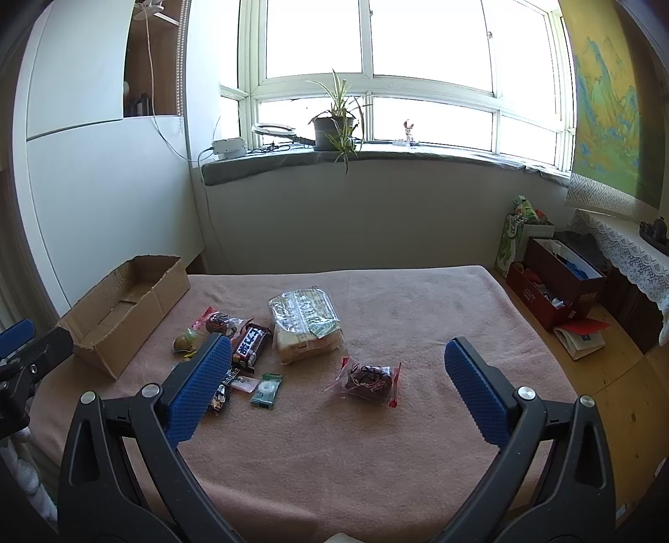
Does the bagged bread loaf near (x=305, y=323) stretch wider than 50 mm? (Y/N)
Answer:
Y
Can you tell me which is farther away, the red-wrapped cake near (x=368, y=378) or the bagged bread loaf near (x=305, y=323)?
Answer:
bagged bread loaf
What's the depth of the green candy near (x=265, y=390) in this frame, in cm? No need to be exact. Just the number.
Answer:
25
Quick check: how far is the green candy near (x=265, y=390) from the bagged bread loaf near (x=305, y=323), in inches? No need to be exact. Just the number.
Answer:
4
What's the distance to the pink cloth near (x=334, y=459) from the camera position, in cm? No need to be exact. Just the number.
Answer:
18
